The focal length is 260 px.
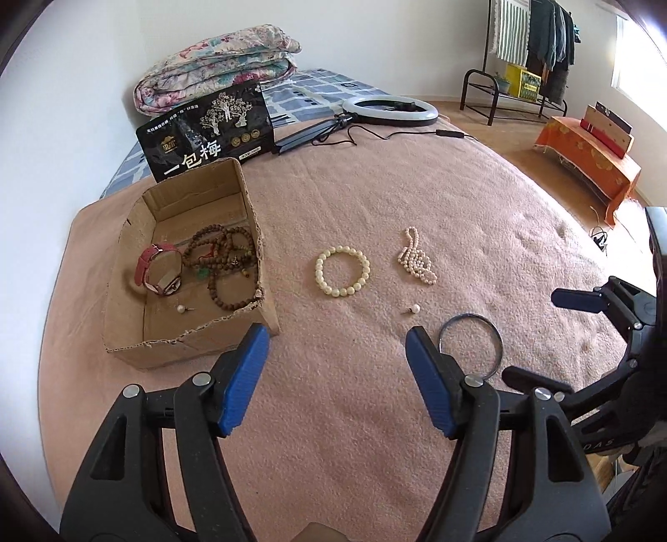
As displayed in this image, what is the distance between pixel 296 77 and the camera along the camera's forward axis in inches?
42.81

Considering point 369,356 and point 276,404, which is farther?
point 369,356

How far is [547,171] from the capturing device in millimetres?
1050

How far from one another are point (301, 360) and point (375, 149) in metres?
0.392

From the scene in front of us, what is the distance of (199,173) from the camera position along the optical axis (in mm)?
321

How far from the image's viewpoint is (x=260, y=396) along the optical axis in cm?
19.1

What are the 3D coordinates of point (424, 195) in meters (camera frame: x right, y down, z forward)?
(0.129, -0.098, 0.346)

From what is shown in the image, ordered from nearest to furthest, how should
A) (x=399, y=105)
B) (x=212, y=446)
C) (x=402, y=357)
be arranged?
1. (x=212, y=446)
2. (x=402, y=357)
3. (x=399, y=105)

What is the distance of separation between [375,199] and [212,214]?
0.761 feet

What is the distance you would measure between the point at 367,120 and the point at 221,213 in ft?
1.303

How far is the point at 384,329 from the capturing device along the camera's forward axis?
227mm

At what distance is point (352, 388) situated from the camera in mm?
193

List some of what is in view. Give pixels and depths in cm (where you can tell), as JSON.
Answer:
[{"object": "pink watch", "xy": [160, 271], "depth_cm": 27.4}, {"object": "thin blue bangle", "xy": [466, 315]}, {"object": "folded floral quilt", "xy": [217, 62], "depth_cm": 73.2}, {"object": "torn cardboard box", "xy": [187, 340], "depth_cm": 16.8}, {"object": "heaped pearl necklace", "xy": [417, 260]}, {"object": "ring light", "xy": [389, 111]}]

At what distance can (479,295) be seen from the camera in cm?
24.2

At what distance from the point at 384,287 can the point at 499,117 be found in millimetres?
2193

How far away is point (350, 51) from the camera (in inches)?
50.03

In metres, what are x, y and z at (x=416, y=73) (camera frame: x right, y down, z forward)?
(0.627, -1.455, 1.502)

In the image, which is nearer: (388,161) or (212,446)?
(212,446)
